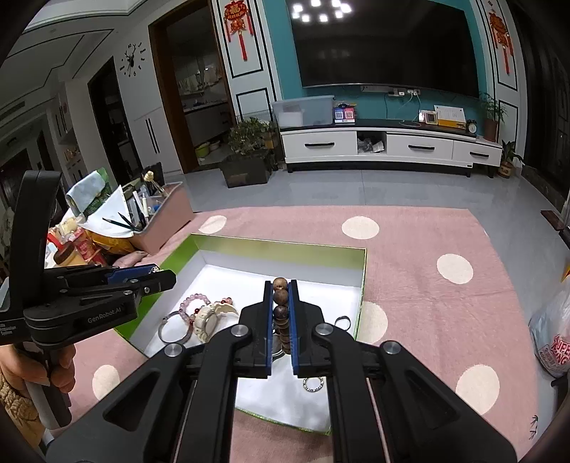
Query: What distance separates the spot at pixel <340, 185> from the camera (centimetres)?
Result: 154.9 centimetres
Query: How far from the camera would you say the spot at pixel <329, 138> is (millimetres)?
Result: 1581 millimetres
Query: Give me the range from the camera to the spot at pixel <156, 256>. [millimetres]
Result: 436 millimetres
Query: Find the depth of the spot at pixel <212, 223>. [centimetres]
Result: 50.4 centimetres
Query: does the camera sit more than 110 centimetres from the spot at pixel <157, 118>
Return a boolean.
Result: true
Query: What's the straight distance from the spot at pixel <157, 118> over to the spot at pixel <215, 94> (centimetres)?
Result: 173.0 centimetres
